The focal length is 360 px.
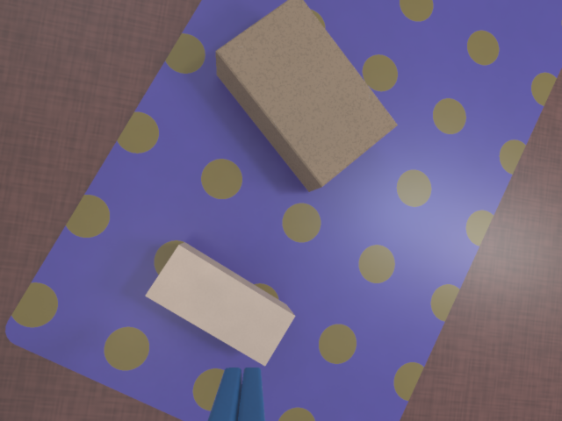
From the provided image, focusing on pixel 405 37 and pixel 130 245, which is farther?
pixel 405 37

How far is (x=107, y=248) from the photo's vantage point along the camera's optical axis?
0.206 meters

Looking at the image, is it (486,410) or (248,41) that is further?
(486,410)

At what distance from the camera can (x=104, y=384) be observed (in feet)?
0.666

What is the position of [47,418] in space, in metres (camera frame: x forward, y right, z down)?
(0.199, -0.129, 0.116)

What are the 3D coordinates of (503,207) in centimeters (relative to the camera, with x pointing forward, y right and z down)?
(24.8, 15.4, -0.2)

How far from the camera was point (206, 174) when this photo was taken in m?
0.216

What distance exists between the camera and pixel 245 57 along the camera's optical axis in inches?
7.48

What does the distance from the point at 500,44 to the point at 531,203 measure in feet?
0.371

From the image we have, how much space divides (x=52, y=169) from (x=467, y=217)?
260 millimetres

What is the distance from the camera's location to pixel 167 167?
21.3cm

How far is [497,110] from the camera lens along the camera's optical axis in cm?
24.9

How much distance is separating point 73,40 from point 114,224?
11.0 centimetres

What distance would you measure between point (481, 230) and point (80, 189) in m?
0.255

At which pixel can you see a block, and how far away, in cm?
(221,303), 18.7 cm

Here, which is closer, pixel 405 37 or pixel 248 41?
pixel 248 41

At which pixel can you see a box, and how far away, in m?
(303, 93), 0.194 m

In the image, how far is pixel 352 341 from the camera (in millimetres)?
226

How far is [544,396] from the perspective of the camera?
24.8 centimetres
